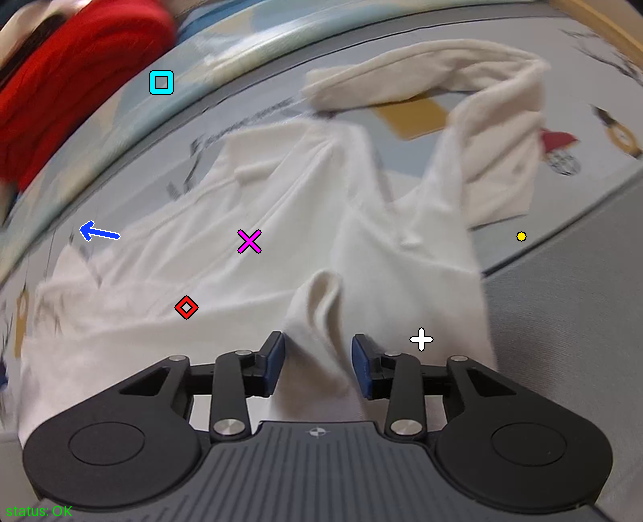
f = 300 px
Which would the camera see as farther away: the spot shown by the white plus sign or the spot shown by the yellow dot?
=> spot shown by the yellow dot
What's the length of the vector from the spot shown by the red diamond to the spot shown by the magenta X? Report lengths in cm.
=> 7.3
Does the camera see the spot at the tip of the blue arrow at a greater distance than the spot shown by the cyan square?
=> No.
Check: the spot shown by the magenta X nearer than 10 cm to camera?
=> No.
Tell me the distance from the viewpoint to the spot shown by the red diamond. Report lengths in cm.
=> 21.7
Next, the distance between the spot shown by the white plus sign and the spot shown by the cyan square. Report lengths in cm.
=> 55.4
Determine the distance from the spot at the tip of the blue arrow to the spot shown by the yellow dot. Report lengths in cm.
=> 48.2
